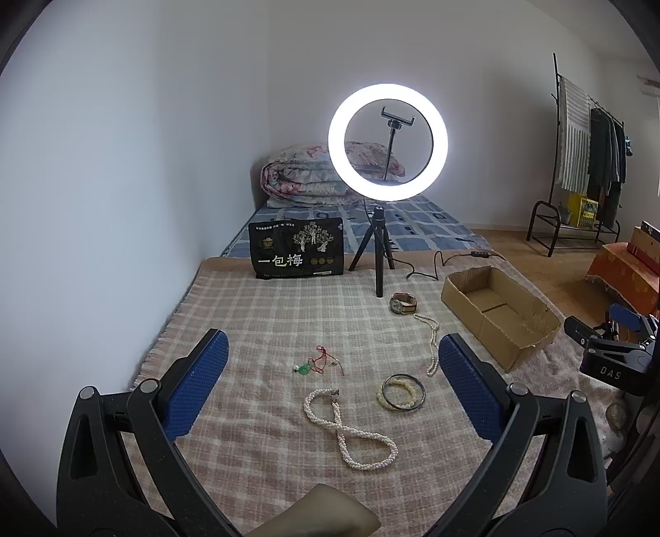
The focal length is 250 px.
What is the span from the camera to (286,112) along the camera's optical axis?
1.501 m

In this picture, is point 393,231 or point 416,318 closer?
point 416,318

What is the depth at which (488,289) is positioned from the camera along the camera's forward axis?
22.17 inches

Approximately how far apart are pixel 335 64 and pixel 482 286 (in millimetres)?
1636

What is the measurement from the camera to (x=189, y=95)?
1.693 feet

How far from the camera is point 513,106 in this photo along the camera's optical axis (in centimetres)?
140.0

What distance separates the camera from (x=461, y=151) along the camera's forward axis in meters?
1.632

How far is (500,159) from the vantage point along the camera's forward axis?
64.42 inches

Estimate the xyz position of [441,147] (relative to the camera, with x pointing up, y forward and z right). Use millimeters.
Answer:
(245, 477, 240)

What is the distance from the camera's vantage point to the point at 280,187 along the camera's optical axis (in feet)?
4.030

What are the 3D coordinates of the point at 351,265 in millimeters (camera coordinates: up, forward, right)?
(-12, 692, 56)

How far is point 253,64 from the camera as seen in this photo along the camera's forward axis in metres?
1.027

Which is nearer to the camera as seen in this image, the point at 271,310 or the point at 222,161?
the point at 271,310

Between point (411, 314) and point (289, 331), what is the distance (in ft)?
0.840

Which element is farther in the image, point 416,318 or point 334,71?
point 334,71

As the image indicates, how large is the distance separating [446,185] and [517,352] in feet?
5.640

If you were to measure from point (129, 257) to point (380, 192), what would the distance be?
1.759 ft
